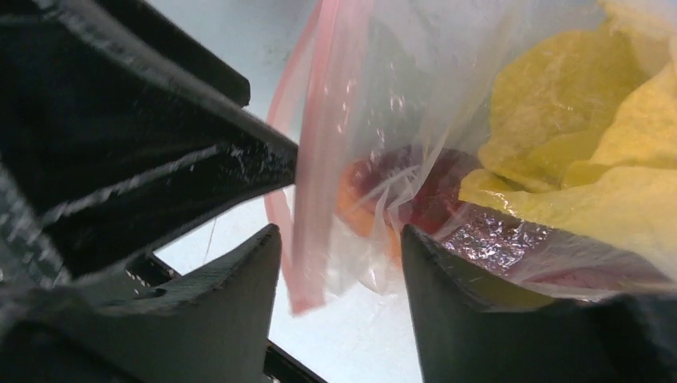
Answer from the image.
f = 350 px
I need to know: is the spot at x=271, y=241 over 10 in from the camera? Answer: no
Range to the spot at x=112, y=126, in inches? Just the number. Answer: 3.2
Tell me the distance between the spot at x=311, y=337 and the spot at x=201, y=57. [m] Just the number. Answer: 0.192
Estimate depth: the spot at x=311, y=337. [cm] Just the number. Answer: 24.4
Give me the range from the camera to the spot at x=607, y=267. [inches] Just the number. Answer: 8.4
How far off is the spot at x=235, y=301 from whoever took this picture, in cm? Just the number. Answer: 8.8
